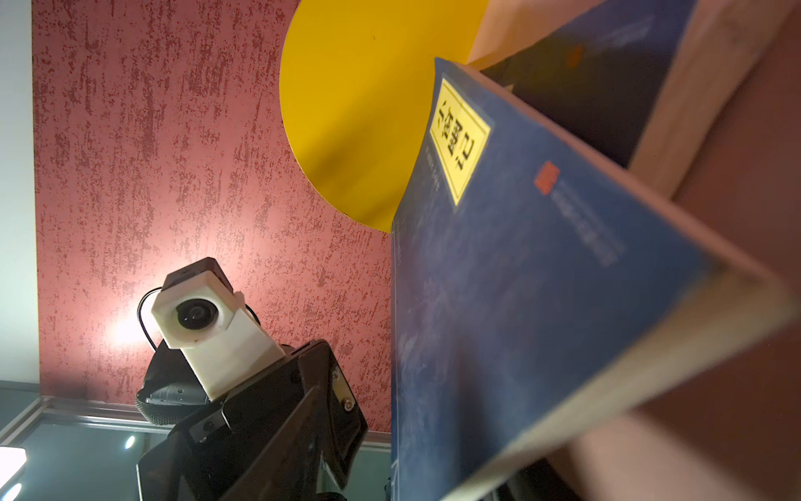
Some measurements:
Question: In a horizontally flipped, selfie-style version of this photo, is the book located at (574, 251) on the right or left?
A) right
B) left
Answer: B

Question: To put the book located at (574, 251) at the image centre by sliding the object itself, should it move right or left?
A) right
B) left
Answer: B

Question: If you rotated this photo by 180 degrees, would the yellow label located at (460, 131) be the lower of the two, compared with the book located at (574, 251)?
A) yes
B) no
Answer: A

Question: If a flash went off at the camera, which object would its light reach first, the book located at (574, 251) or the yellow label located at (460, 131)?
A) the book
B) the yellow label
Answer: A

